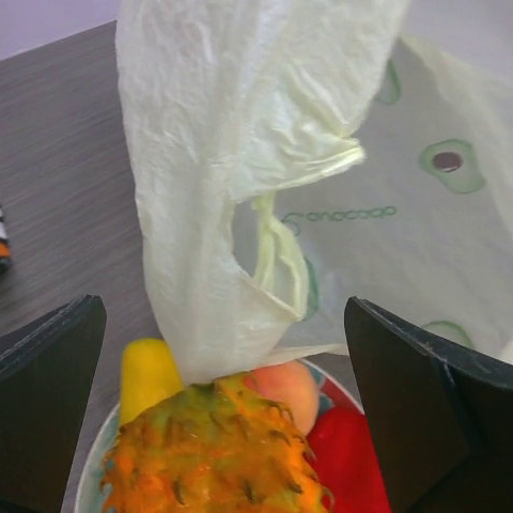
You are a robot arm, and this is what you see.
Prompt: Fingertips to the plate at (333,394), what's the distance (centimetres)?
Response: About 19.6 centimetres

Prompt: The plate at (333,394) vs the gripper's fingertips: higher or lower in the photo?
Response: Lower

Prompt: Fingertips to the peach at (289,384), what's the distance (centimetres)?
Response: About 13.5 centimetres

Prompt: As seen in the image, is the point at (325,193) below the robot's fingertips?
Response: No

